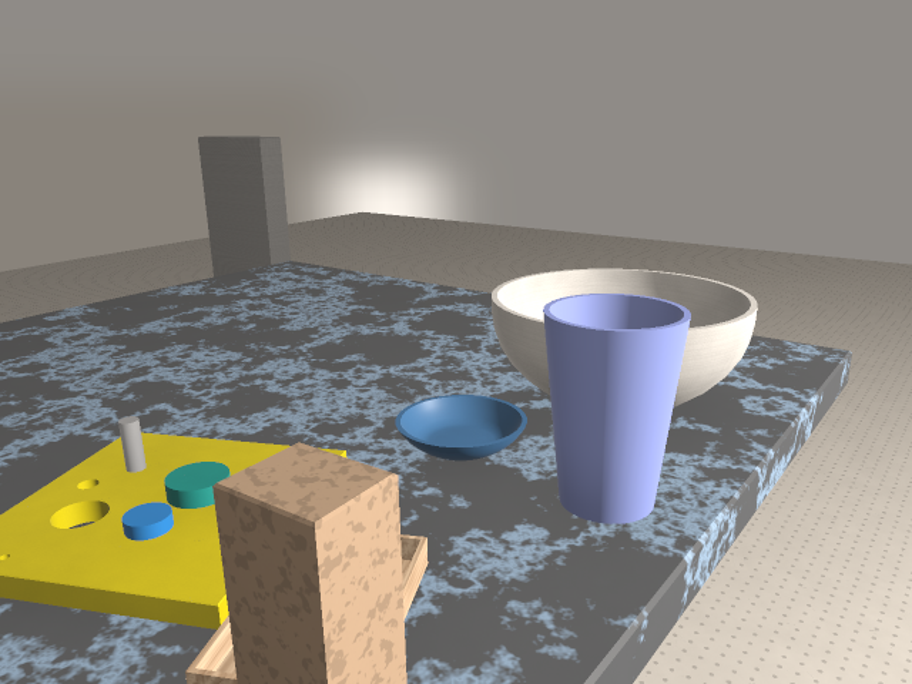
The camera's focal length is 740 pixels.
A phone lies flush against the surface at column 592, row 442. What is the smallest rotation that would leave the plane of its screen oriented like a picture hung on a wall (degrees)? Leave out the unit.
6

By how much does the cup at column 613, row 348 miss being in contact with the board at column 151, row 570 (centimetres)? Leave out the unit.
11.7

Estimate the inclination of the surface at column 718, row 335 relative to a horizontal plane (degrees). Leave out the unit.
88

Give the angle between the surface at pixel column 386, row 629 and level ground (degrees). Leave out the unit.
90

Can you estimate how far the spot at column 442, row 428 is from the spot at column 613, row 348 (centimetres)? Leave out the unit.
16.4

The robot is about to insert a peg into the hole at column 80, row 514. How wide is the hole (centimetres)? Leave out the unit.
2.6

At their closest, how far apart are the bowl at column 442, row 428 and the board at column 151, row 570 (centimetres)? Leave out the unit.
3.2

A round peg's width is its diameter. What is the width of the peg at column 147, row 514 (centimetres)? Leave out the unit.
2.1

